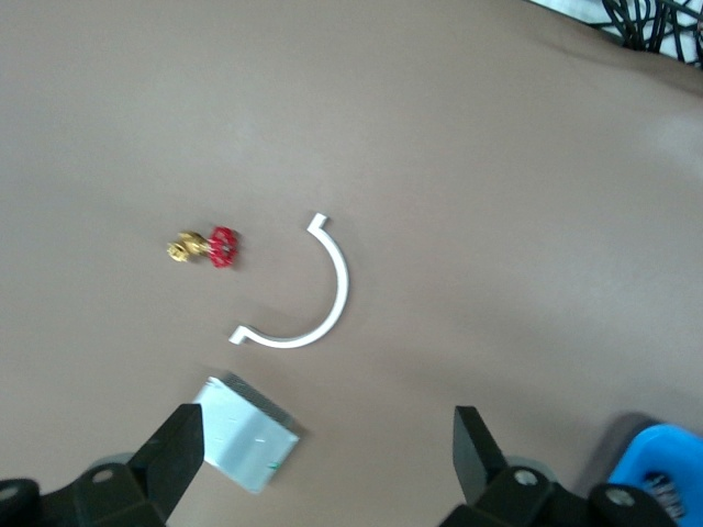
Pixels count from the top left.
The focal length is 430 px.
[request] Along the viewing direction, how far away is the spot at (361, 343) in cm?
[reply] 54.7
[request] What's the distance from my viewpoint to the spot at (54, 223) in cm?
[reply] 56.3
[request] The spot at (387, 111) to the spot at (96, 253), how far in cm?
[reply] 42.3
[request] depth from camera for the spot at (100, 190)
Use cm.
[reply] 55.4
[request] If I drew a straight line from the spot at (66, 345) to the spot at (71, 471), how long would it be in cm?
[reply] 18.1
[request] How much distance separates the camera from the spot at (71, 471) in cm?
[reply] 59.3
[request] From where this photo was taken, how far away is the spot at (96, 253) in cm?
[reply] 56.3
